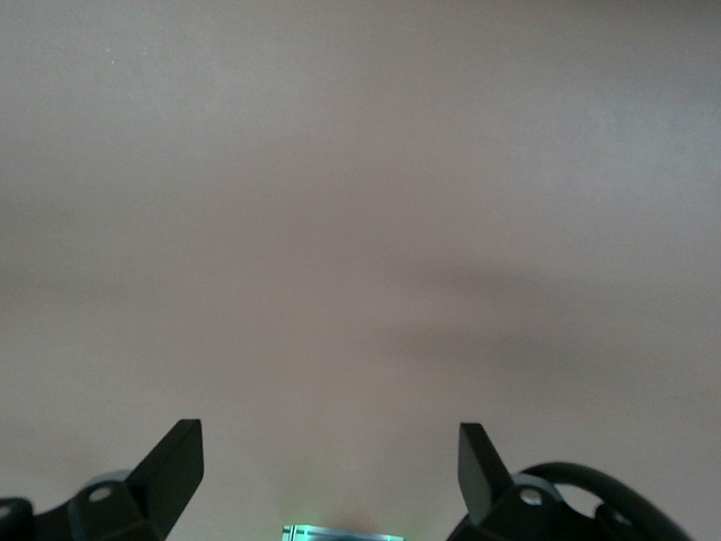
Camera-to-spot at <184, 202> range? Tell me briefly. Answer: Around 550 mm.
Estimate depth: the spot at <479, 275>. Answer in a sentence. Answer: The camera is 581 mm from the spot at <479, 275>.
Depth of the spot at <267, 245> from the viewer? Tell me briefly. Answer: 564 mm or so.
